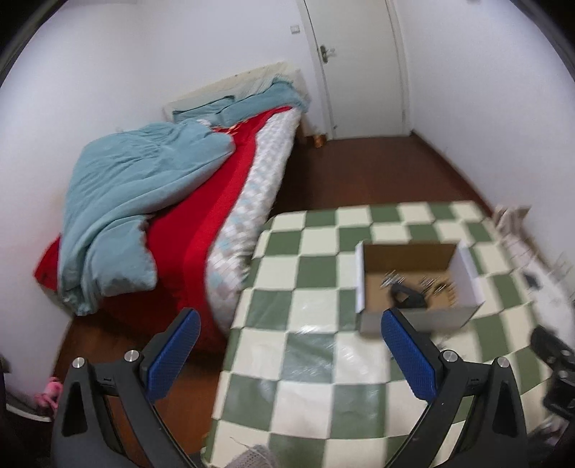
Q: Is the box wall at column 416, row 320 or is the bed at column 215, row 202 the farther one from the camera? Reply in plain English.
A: It's the bed.
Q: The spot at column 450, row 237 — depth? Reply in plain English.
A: The camera is 0.378 m from the spot at column 450, row 237.
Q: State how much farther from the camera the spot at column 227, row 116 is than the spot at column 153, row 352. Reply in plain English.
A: Depth difference is 1.608 m.
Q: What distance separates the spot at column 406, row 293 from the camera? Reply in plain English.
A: About 0.268 m from the camera.
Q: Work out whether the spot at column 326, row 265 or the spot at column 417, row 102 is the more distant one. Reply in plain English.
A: The spot at column 417, row 102 is more distant.
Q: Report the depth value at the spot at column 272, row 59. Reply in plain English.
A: 1.583 m, roughly.
